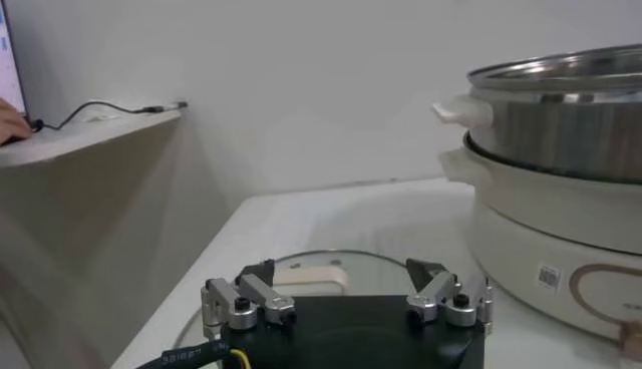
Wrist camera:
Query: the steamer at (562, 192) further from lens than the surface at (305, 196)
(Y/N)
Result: N
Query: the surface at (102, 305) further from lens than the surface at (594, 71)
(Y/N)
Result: Y
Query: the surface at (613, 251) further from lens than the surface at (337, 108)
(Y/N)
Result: N
